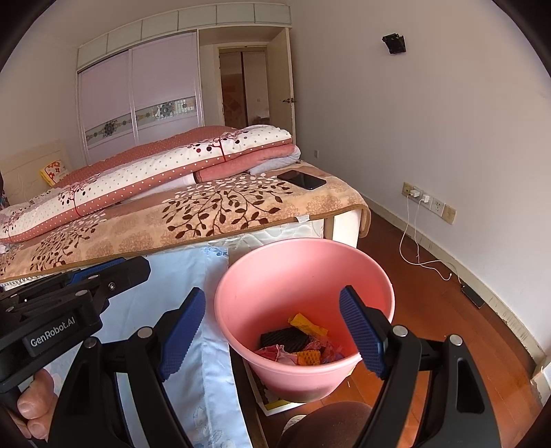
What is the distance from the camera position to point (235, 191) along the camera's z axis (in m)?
0.589

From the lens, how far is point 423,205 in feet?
3.393

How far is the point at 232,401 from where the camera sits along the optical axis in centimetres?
16.9

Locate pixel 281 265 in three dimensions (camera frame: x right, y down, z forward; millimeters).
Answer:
(13, 51, 349)

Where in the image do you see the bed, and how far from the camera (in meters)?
(214, 214), 0.505 meters

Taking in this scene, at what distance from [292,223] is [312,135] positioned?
2017 millimetres

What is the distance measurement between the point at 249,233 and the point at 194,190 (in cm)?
26.2

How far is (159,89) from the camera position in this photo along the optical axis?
1858mm

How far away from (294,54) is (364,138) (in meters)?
1.608

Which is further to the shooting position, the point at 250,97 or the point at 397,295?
the point at 250,97

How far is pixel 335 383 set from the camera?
0.233 m

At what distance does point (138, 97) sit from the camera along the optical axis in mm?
1816

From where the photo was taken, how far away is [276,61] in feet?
7.554

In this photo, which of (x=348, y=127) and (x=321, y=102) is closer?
(x=348, y=127)

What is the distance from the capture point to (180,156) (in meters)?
0.606

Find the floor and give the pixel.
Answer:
(448, 327)

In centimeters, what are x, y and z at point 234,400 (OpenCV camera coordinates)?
(-4.2, 17.8, 17.4)

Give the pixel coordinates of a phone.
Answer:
[301,179]

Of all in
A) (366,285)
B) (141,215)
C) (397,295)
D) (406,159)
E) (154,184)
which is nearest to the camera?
(366,285)

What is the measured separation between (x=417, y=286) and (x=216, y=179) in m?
1.002
